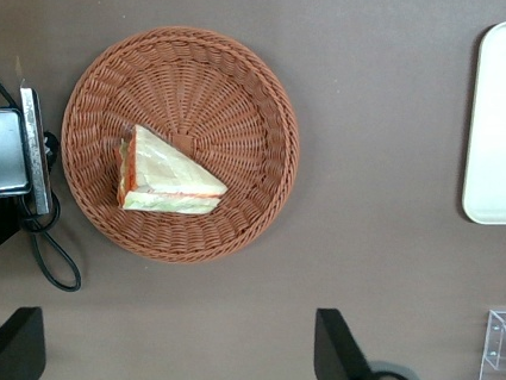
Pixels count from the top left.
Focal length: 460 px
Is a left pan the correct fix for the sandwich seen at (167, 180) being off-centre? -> Yes
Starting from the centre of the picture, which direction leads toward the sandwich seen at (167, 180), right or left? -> Left
